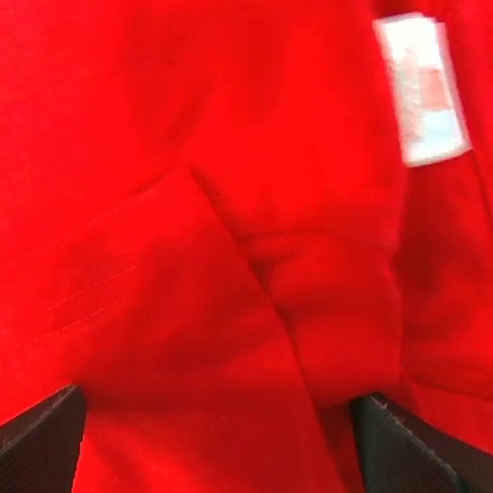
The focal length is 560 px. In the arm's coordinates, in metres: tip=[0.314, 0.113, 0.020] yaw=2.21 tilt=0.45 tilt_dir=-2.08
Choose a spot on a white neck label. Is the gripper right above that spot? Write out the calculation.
White neck label: pixel (422, 90)
Where the gripper would land: (216, 400)
Gap right in the picture ≈ 0.041 m
Gap up in the picture ≈ 0.077 m
Picture right, in the arm's axes = (cos(yaw), sin(yaw)) = (cos(2.21), sin(2.21)) = (-0.597, 0.803)
Picture up, in the arm's axes = (-sin(yaw), cos(yaw)) = (-0.803, -0.597)
Move = gap right × picture right + gap up × picture up = 0.041 × (-0.597, 0.803) + 0.077 × (-0.803, -0.597) = (-0.086, -0.013) m
Target = tip + move = (0.314, 0.113) + (-0.086, -0.013) = (0.228, 0.100) m
Distance to move = √((-0.086)² + (-0.013)²) = 0.087 m
Lined up (within 0.02 m)? 0.087 ≥ 0.02, so no
